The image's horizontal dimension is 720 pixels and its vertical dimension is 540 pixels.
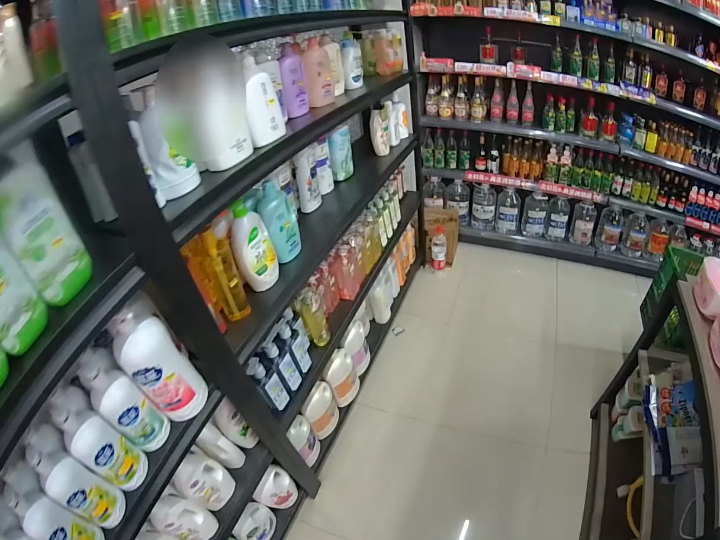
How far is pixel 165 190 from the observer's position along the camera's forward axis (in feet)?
1.98

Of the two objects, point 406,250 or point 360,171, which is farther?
point 406,250

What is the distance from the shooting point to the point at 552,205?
1.88 meters

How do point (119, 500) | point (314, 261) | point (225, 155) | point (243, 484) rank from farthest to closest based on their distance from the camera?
point (314, 261) > point (243, 484) > point (225, 155) > point (119, 500)

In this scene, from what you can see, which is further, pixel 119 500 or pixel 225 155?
pixel 225 155

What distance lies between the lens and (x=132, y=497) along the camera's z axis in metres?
0.48

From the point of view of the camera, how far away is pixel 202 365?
0.69 meters

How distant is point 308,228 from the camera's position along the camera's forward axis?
1.17 metres

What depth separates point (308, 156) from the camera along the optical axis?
1086mm

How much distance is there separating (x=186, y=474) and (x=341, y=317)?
2.496 ft

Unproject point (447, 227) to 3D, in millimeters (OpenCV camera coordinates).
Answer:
(474, -236, 1950)

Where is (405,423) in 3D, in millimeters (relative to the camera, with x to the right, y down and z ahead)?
(186, 637, 1419)

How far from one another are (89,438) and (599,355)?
1941 mm

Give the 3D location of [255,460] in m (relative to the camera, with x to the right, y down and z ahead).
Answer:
(-0.289, 0.513, 0.864)

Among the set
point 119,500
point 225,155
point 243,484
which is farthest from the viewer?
point 243,484

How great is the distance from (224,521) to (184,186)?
0.81 m

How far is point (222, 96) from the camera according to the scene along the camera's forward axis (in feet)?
2.11

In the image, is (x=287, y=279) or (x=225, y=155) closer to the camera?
(x=225, y=155)

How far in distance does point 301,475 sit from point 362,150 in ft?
4.40

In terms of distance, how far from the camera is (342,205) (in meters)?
1.27

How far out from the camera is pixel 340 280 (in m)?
1.27

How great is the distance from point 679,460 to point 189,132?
4.633 feet

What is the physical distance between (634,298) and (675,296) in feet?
4.13
